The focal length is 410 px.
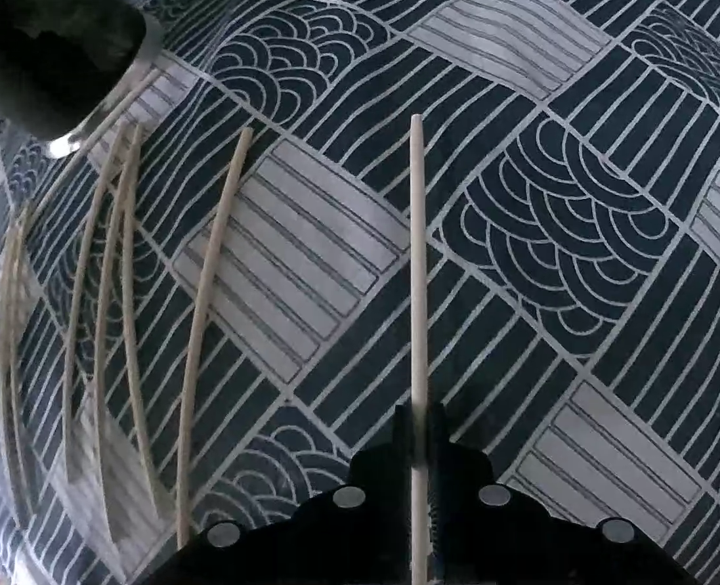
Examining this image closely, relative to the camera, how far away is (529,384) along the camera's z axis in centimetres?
12.5

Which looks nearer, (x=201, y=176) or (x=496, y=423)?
(x=496, y=423)

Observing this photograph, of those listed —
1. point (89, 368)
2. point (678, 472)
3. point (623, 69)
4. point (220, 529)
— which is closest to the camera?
point (220, 529)

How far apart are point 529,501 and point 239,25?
25.2 cm

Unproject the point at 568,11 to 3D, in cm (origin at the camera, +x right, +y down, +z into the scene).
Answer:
(10.0, -14.9, 15.0)

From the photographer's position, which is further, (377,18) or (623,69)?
(377,18)

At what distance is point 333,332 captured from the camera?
141 mm

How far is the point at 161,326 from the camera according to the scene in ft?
0.517

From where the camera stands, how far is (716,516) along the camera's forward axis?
0.311 feet

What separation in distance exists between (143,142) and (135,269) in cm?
7.1

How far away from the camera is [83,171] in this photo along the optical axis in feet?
0.628

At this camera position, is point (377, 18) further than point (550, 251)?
Yes

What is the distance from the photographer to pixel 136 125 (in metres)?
0.187

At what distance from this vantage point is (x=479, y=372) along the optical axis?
12.9 cm

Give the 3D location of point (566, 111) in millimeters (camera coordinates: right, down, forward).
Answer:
(83, -77, 140)

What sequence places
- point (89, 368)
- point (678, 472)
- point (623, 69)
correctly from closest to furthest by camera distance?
1. point (678, 472)
2. point (623, 69)
3. point (89, 368)

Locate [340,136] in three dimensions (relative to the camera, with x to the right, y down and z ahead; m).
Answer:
(-0.009, -0.063, 0.156)

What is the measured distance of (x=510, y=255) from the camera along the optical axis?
0.440 feet

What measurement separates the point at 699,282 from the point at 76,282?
0.285 metres

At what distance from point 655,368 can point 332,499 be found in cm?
12.0

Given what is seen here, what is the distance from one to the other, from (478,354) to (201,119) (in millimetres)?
165

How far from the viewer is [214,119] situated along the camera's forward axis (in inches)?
6.82

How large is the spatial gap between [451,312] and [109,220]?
0.172 m
